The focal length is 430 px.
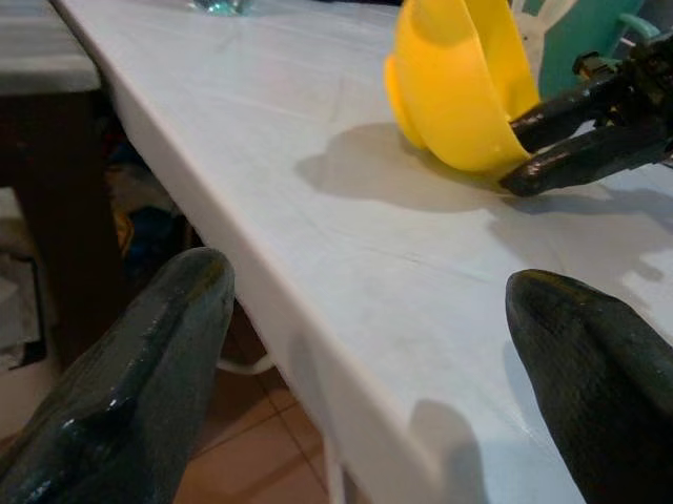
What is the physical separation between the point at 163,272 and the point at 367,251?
0.102 metres

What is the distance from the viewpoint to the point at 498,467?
0.112m

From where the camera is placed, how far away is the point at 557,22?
27.8 cm

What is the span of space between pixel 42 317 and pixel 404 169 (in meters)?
0.705

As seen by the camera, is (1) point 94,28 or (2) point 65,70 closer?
(2) point 65,70

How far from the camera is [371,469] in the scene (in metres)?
0.135

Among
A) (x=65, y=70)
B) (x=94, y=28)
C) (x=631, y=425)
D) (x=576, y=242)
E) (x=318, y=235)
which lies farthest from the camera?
(x=94, y=28)

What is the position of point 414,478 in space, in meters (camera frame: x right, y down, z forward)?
(0.021, 0.065, 0.119)

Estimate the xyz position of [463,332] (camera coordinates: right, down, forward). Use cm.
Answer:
(4.3, 2.9, 14.8)

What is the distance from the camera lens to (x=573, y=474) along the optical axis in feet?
0.243

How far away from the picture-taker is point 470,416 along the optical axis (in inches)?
4.84

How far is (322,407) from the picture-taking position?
15.3 cm

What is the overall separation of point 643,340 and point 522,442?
0.066 meters

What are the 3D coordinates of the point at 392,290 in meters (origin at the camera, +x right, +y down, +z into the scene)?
(0.020, 0.016, 0.159)

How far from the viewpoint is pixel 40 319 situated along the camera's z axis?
0.674 meters

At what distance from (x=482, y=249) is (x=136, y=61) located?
26.5 cm

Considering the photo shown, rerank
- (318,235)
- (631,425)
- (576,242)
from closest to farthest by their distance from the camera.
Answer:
(631,425)
(318,235)
(576,242)

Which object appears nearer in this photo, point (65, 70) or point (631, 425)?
point (631, 425)

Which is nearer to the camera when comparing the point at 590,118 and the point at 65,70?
the point at 590,118

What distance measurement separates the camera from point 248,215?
7.13 inches

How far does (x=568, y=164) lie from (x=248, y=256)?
150mm

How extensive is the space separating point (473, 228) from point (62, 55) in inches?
10.88

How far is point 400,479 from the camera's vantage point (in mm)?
124
